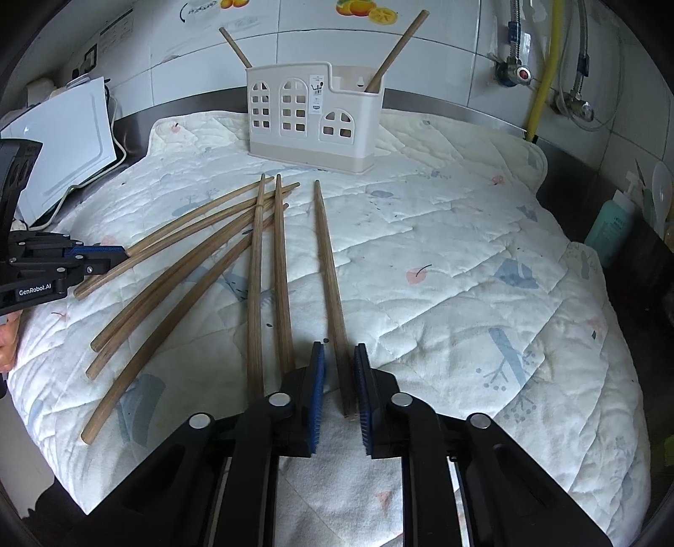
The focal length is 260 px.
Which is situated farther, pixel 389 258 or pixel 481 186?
pixel 481 186

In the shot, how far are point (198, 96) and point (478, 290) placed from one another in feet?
1.878

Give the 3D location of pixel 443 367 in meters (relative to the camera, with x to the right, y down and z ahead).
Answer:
(0.056, 0.043, 0.123)

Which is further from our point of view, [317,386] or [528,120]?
[528,120]

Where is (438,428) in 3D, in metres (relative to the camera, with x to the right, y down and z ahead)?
(0.029, 0.040, 0.062)

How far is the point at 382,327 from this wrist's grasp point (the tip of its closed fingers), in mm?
30

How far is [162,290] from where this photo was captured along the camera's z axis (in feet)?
0.477

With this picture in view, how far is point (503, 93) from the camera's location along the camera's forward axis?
272 millimetres

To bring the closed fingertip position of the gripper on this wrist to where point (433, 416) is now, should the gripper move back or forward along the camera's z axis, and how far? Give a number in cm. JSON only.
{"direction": "back", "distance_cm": 6.2}

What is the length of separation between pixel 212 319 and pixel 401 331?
0.356 feet

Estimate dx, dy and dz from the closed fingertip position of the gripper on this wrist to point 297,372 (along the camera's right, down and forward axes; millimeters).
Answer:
(-16, -3, -32)

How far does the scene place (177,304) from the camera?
14.0cm

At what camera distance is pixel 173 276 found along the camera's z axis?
0.154 m

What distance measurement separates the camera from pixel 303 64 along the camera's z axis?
0.220 meters

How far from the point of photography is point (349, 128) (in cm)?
26.3

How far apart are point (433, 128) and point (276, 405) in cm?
41.6

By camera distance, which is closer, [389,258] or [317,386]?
[317,386]

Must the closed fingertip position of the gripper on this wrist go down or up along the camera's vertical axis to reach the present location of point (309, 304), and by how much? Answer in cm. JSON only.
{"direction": "up", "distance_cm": 2.6}

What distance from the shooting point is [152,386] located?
10.3cm

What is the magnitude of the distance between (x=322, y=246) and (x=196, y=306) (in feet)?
0.317

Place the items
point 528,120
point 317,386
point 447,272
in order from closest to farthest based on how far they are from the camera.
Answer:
point 317,386, point 447,272, point 528,120

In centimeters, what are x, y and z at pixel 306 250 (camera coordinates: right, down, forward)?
(-2.1, -2.6, 18.5)

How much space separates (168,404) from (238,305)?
7.2cm

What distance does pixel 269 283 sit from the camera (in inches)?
6.29

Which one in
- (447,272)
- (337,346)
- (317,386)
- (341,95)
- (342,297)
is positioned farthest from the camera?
(341,95)

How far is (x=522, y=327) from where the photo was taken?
14.3cm

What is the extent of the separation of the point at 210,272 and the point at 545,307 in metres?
0.252
